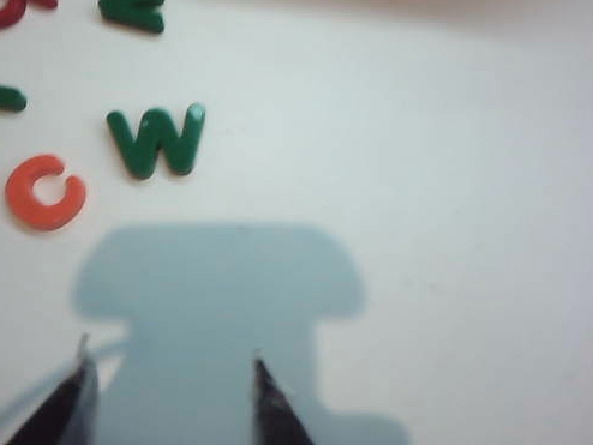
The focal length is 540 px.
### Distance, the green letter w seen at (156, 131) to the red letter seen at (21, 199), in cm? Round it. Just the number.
5

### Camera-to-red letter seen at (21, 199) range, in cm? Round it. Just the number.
17

